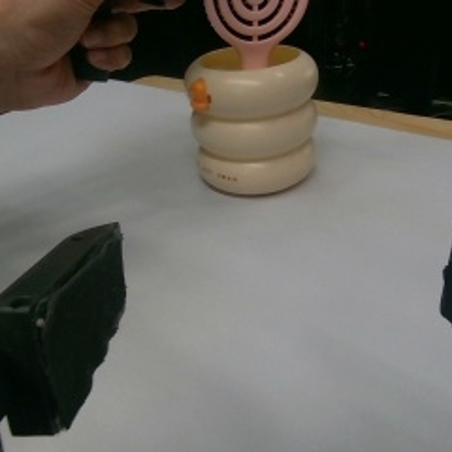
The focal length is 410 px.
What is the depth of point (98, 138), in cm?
46.2
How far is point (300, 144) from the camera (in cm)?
31.7
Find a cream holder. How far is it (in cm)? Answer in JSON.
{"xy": [255, 115], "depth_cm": 28.9}
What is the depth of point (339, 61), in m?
1.750
